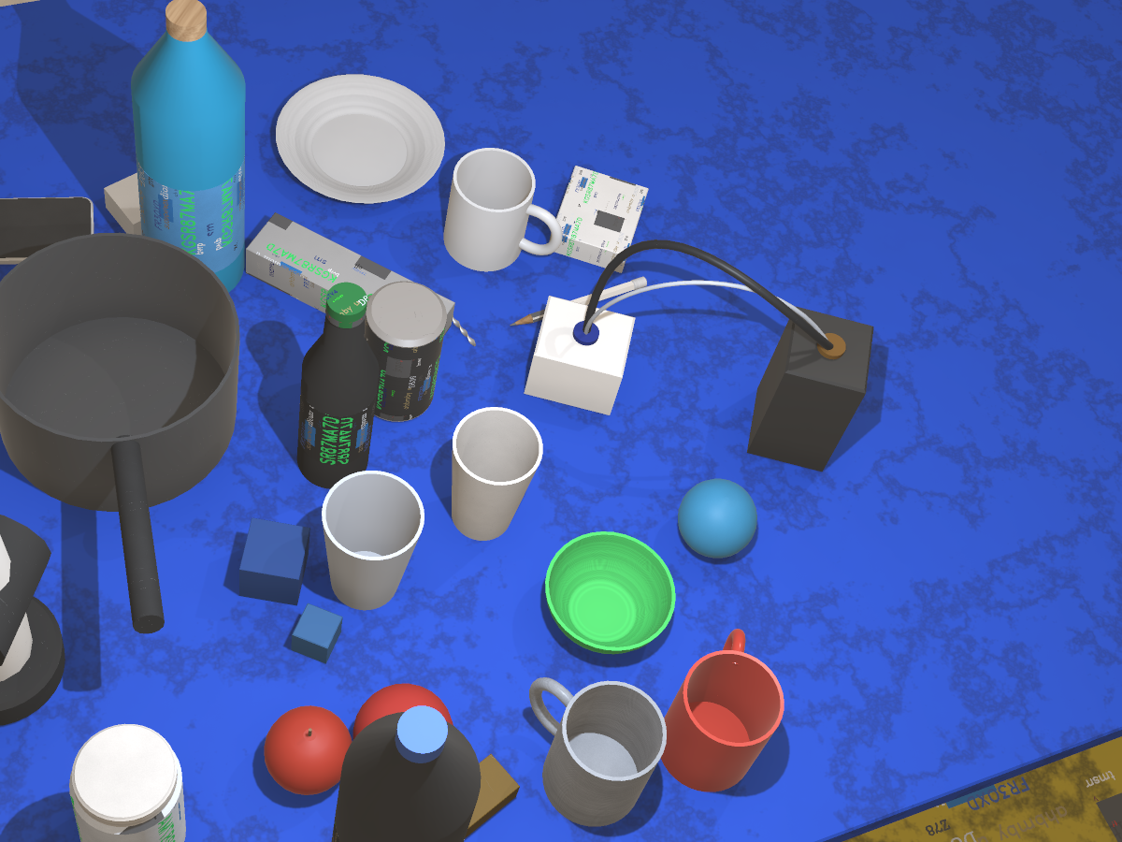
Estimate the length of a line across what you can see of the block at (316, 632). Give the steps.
True span: about 3.9 cm
Opposite edges: (307, 656), (325, 610)
Apparent span = sqrt((325 - 307)^2 + (656 - 610)^2) = 49 px
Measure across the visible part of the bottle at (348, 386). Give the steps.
True span: about 5.8 cm
Opposite edges: (301, 383), (376, 388)
Apparent span = sqrt((376 - 301)^2 + (388 - 383)^2) = 75 px
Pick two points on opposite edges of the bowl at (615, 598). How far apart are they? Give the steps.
True span: about 10.4 cm
Opposite edges: (563, 546), (653, 637)
Apparent span = sqrt((653 - 563)^2 + (637 - 546)^2) = 128 px
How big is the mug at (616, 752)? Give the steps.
True span: about 8.5 cm
Opposite edges: (548, 752), (662, 752)
Apparent span = 662 - 548 = 114 px
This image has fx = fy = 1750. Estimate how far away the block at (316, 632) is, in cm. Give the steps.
Distance = focal length * true span / apparent span = 1750 * 3.9 / 49 = 139.3 cm
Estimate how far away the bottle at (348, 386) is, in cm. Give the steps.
Distance = focal length * true span / apparent span = 1750 * 5.8 / 75 = 135.3 cm
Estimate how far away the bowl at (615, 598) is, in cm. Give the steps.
Distance = focal length * true span / apparent span = 1750 * 10.4 / 128 = 142.2 cm
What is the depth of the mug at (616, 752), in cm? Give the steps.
Distance = focal length * true span / apparent span = 1750 * 8.5 / 114 = 130.5 cm
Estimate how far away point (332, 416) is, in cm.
136.8
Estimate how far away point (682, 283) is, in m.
1.392
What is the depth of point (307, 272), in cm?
153.1
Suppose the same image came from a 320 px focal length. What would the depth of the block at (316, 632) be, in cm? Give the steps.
Distance = focal length * true span / apparent span = 320 * 3.9 / 49 = 25.5 cm
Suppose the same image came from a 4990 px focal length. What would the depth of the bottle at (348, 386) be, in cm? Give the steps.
Distance = focal length * true span / apparent span = 4990 * 5.8 / 75 = 385.9 cm
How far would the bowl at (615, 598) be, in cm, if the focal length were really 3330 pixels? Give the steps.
Distance = focal length * true span / apparent span = 3330 * 10.4 / 128 = 270.6 cm
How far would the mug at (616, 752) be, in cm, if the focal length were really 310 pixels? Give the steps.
Distance = focal length * true span / apparent span = 310 * 8.5 / 114 = 23.1 cm
